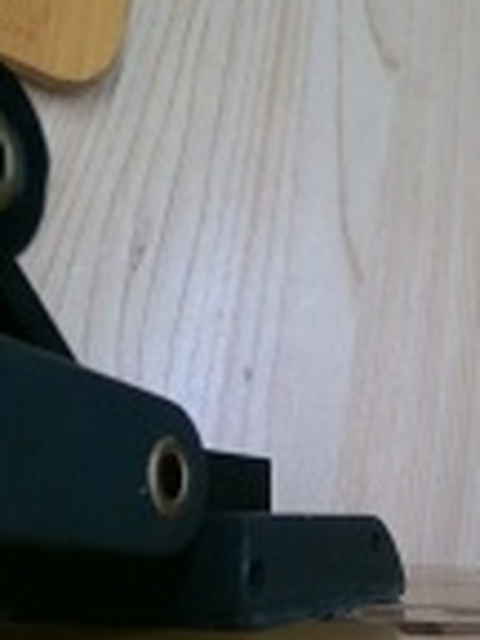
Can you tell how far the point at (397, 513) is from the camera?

Around 22.5 cm.

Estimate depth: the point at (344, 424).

Around 22.6 cm.

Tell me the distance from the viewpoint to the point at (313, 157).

Around 24.9 cm.

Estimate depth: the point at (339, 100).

Around 26.0 cm.

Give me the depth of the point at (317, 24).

Around 26.4 cm.

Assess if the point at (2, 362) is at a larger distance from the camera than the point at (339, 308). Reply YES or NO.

NO.

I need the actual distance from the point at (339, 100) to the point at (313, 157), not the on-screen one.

Around 2.1 cm.

